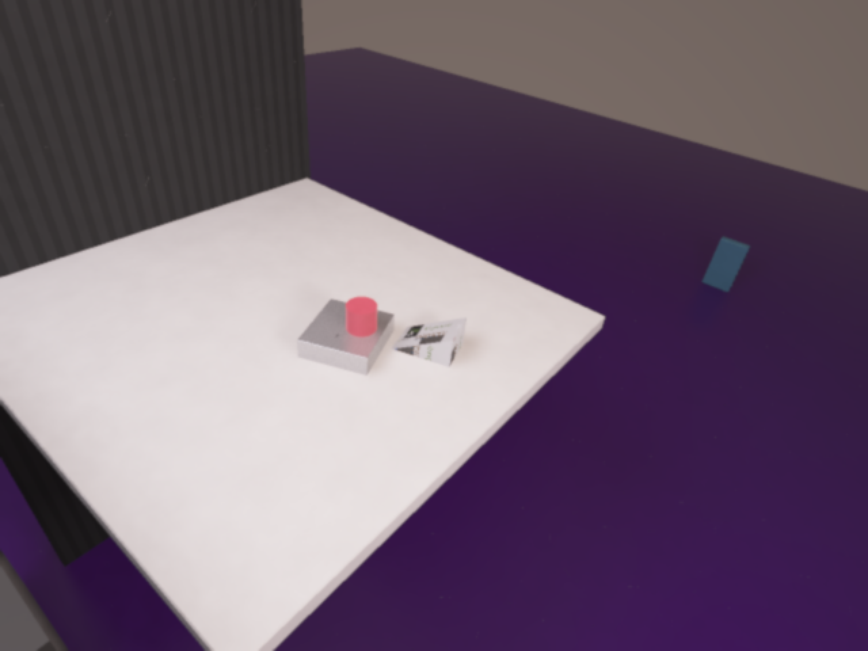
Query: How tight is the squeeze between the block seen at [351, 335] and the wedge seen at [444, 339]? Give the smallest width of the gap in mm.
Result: About 12 mm.
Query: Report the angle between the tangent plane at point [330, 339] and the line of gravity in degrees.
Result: About 90°.
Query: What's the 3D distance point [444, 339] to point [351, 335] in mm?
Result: About 147 mm.
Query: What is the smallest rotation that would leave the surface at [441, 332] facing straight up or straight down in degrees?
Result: About 28°.
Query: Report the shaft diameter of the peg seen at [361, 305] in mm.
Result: About 50 mm.
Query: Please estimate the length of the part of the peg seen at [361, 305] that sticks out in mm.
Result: About 44 mm.
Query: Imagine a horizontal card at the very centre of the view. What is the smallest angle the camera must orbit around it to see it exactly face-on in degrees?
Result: About 53°.
